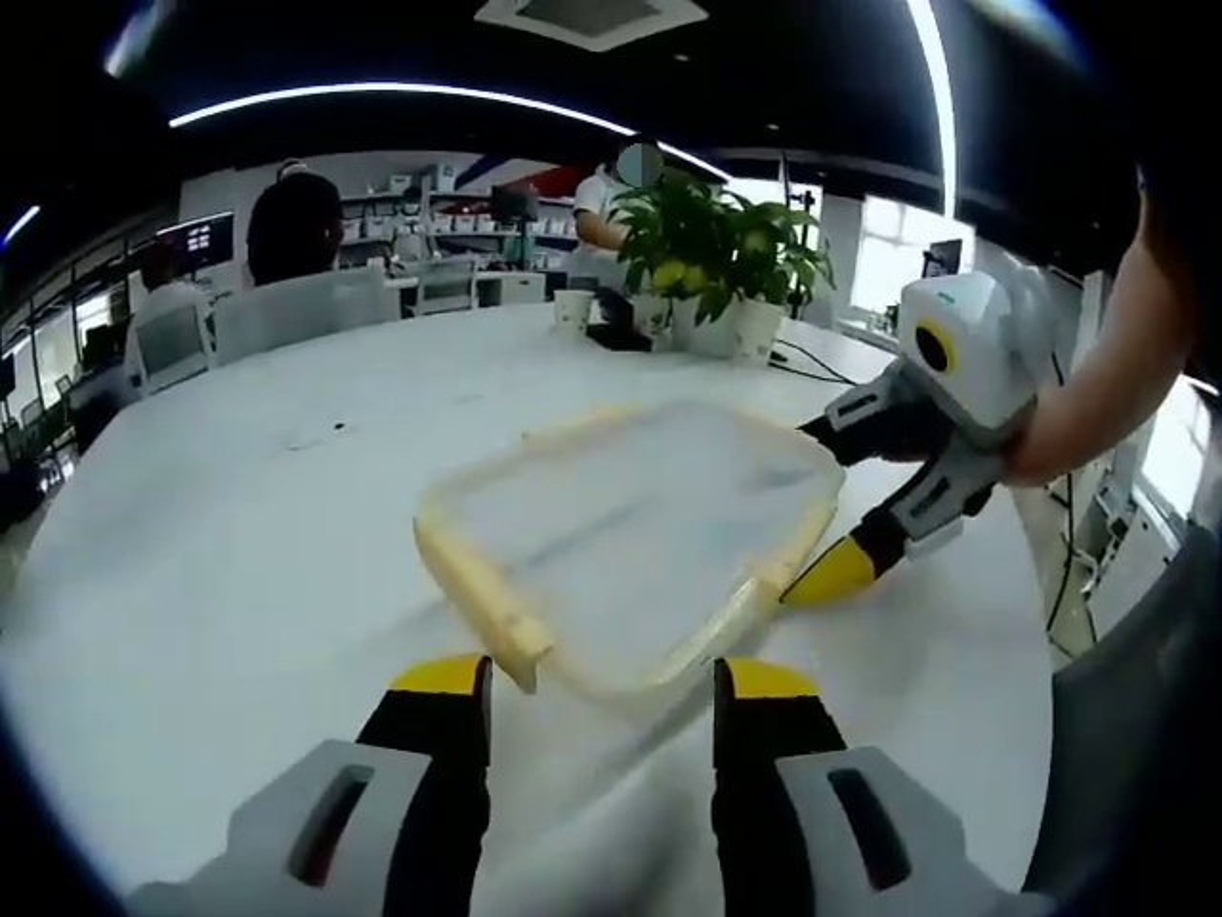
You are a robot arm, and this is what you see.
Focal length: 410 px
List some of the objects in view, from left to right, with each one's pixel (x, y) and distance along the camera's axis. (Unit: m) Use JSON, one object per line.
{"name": "gray office chair", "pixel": [445, 285], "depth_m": 2.549}
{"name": "black computer monitor", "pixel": [510, 203], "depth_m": 3.367}
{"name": "white cup", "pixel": [571, 308], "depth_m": 0.654}
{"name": "green potted plant", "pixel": [724, 262], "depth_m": 0.532}
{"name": "white cup", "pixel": [758, 323], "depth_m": 0.577}

